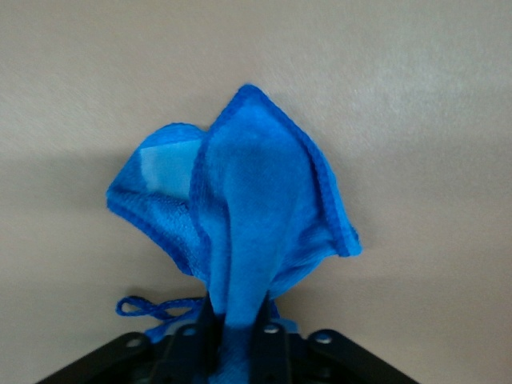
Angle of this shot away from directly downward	10°
